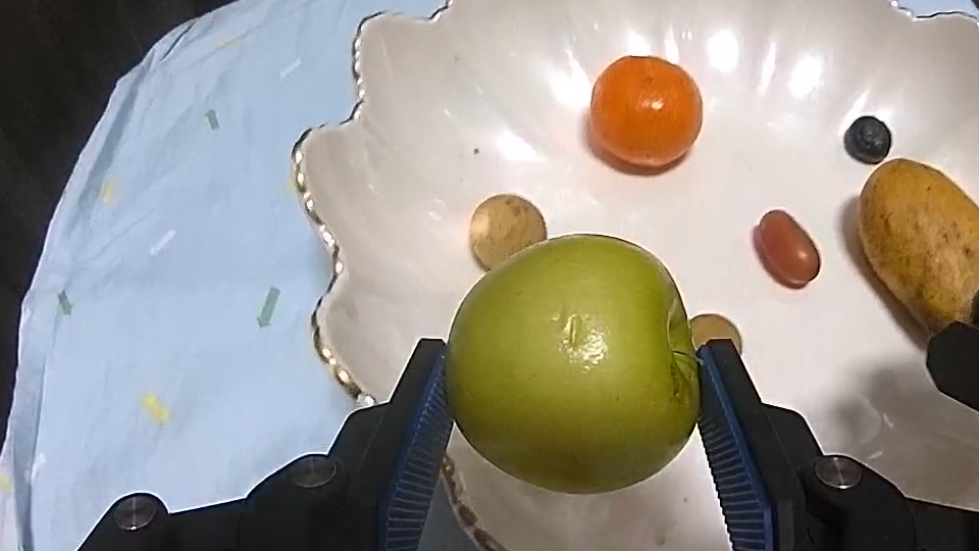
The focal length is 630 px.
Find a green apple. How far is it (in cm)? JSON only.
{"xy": [572, 372], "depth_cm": 9.0}
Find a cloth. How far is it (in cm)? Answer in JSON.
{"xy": [170, 367], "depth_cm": 18.5}
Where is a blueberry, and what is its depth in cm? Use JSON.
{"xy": [867, 138], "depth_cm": 25.5}
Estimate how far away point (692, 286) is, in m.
0.219
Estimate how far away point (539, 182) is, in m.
0.244
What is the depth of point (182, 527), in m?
0.063
